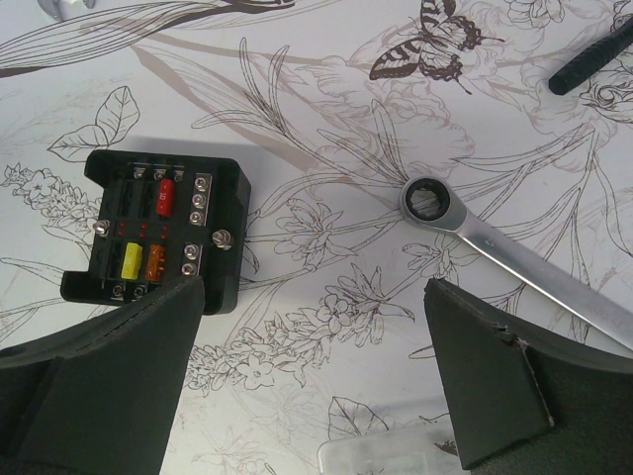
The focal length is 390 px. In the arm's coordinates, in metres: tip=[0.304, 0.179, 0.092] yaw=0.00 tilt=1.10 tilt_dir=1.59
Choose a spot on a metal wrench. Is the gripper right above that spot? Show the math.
Metal wrench: pixel (451, 218)
Spot straight below the gripper: (315, 301)
Error right in the image ≈ 0.080 m
Error up in the image ≈ 0.047 m
Image right, in the arm's axes = (cos(yaw), sin(yaw)) = (cos(0.00), sin(0.00)) = (1.000, 0.000)
Image up, in the arm's axes = (-sin(yaw), cos(yaw)) = (0.000, 1.000)
Move = error right · image right + error up · image up = 0.080 · (1.000, 0.000) + 0.047 · (0.000, 1.000) = (0.080, 0.047) m
New position = tip + move = (0.304, 0.179) + (0.080, 0.047) = (0.384, 0.226) m
Distance to move = √(0.080² + 0.047²) = 0.093 m
Lined up (within 0.02 m)? 0.093 ≥ 0.02, so no
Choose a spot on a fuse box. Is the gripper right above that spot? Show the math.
Fuse box: pixel (174, 210)
Spot straight below the gripper: (315, 301)
Error right in the image ≈ -0.078 m
Error up in the image ≈ 0.049 m
Image right, in the arm's axes = (cos(yaw), sin(yaw)) = (cos(0.00), sin(0.00)) = (1.000, 0.000)
Image up, in the arm's axes = (-sin(yaw), cos(yaw)) = (0.000, 1.000)
Move = error right · image right + error up · image up = -0.078 · (1.000, 0.000) + 0.049 · (0.000, 1.000) = (-0.078, 0.049) m
New position = tip + move = (0.304, 0.179) + (-0.078, 0.049) = (0.226, 0.228) m
Distance to move = √((-0.078)² + 0.049²) = 0.092 m
Lined up (within 0.02 m)? 0.092 ≥ 0.02, so no
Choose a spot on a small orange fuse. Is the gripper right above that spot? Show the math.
Small orange fuse: pixel (154, 271)
Spot straight below the gripper: (315, 301)
Error right in the image ≈ -0.084 m
Error up in the image ≈ 0.013 m
Image right, in the arm's axes = (cos(yaw), sin(yaw)) = (cos(0.00), sin(0.00)) = (1.000, 0.000)
Image up, in the arm's axes = (-sin(yaw), cos(yaw)) = (0.000, 1.000)
Move = error right · image right + error up · image up = -0.084 · (1.000, 0.000) + 0.013 · (0.000, 1.000) = (-0.084, 0.013) m
New position = tip + move = (0.304, 0.179) + (-0.084, 0.013) = (0.220, 0.192) m
Distance to move = √((-0.084)² + 0.013²) = 0.085 m
Lined up (within 0.02 m)? 0.085 ≥ 0.02, so no
